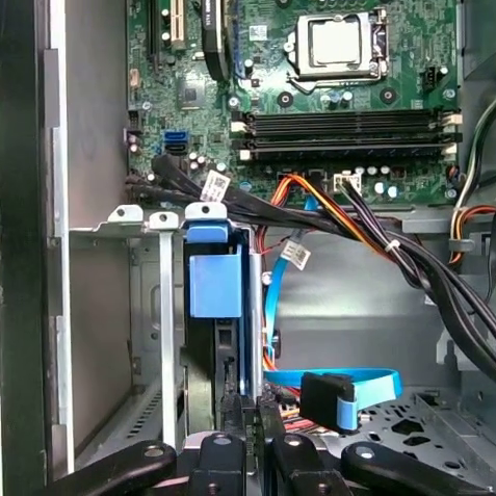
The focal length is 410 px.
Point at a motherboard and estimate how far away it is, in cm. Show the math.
Pixel: (260, 89)
Opposite edges: (128, 100), (458, 100)
Size in the image = 458 - 128 = 330 px
True size ≈ 24.5 cm
Distance = focal length * true size / size in the image = 410 * 24.5 / 330 = 30.4 cm
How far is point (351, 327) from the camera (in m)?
0.324
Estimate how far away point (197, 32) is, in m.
0.313
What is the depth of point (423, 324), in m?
0.320
